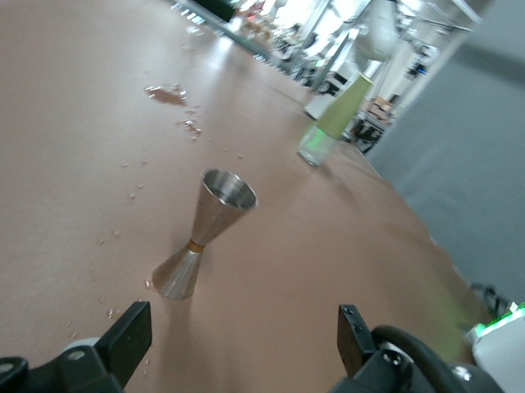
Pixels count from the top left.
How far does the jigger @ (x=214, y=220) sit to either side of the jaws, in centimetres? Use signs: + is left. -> +2.8
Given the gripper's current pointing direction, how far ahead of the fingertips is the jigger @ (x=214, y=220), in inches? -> 3.1
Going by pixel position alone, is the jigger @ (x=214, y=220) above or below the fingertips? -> above
